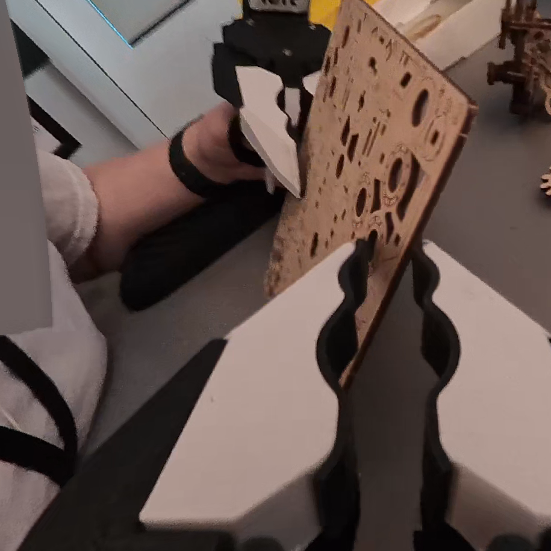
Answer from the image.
- how far away is the point at (x=206, y=256) from the camera in this shot
Roughly is fine. Reply in plain English.
- In this image, the depth of the point at (x=206, y=256) is roughly 42 cm.
- which one is more distant the point at (x=213, y=438) or the point at (x=544, y=124)
Reply in plain English.
- Given the point at (x=213, y=438) and the point at (x=544, y=124), the farther one from the lens is the point at (x=544, y=124).
- I want the depth gap: how far behind the point at (x=439, y=168) is the point at (x=59, y=180)? Roughly is fine. Reply in plain English.
- Subtracting the depth of the point at (x=439, y=168) from that of the point at (x=59, y=180) gives 34 cm.
